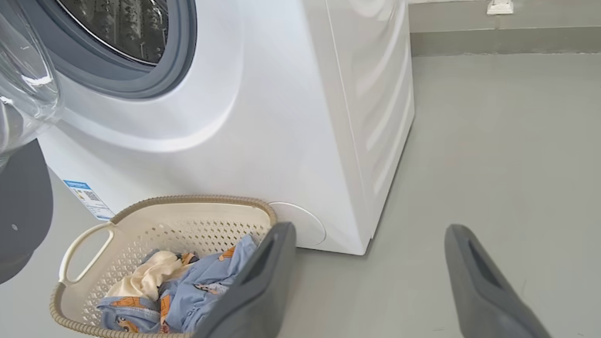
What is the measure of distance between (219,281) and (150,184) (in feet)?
0.67

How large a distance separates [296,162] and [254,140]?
5.9cm

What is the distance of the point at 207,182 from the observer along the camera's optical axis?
600 mm

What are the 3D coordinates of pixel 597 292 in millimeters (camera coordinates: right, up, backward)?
(390, -164, -453)

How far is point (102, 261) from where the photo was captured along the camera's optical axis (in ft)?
1.98

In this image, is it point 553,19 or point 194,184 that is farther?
point 553,19

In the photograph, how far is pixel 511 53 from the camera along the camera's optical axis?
98.3 cm

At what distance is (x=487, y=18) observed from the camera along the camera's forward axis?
101.9cm

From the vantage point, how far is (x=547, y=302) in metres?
0.46

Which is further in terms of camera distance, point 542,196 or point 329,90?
point 542,196

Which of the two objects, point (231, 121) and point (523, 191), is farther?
point (523, 191)

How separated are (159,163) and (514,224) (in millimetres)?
556

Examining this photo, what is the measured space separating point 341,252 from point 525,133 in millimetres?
462

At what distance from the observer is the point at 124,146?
614 millimetres

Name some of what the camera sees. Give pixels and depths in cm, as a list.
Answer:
- clothes (193, 287): 52.2 cm

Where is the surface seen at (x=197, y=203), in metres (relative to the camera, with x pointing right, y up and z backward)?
(-0.156, -0.053, -0.625)

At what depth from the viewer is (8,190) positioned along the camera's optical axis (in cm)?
42.8

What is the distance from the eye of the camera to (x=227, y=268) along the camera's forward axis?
1.921 ft
